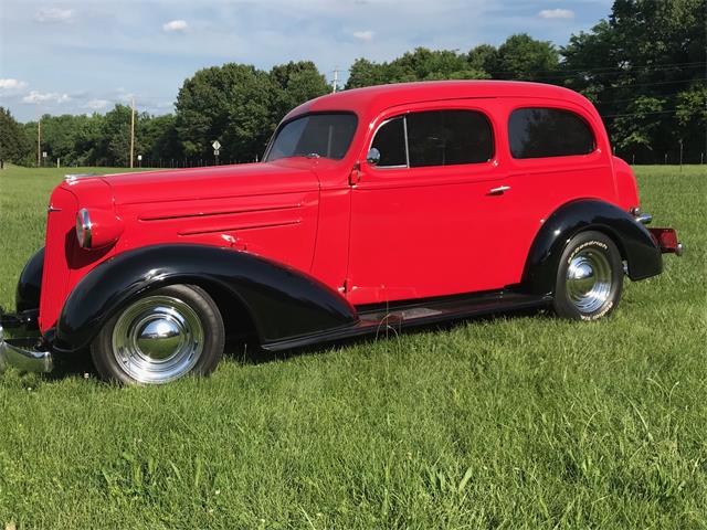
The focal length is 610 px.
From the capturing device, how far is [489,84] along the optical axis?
489 centimetres

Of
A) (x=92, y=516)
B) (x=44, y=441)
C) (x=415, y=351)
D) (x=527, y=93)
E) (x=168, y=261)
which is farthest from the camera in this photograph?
(x=527, y=93)

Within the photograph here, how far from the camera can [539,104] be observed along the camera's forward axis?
497 centimetres

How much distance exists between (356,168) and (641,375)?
221cm

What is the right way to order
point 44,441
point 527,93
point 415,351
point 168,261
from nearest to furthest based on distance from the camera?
point 44,441
point 168,261
point 415,351
point 527,93

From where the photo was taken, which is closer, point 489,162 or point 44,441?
point 44,441

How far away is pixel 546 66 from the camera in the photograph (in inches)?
2884

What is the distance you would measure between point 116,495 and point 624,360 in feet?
9.90

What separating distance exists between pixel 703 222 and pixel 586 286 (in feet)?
21.0

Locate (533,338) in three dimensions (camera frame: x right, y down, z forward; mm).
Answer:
(1282, 525, 4379)

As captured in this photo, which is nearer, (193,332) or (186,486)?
(186,486)

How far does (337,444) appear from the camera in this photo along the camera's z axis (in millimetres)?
2816

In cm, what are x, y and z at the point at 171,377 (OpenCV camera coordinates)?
(-108, 67, 365)

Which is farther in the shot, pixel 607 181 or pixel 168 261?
pixel 607 181

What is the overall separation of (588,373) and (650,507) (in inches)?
55.1

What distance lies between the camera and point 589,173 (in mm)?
5109

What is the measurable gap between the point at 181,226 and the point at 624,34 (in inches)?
2808

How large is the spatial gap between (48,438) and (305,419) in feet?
4.01

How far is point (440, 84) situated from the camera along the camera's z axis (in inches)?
186

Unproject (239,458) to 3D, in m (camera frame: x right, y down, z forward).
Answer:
(-0.50, 0.85, 2.70)

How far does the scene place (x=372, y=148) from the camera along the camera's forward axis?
4301 mm

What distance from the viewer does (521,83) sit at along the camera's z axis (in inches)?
202

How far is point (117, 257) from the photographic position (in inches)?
139
